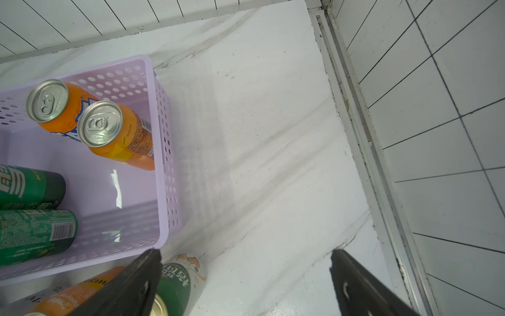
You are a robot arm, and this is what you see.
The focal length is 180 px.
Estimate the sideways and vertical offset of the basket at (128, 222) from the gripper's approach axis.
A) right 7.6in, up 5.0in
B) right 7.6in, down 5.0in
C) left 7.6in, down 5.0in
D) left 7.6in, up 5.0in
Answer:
C
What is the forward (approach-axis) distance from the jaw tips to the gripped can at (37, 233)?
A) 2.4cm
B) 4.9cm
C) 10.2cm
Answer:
C
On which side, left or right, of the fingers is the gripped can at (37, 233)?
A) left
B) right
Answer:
A
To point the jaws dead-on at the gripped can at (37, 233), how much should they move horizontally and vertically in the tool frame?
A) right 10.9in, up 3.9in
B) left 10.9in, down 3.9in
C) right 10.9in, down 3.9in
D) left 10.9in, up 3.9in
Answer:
B
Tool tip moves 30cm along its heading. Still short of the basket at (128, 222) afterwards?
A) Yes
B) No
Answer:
B
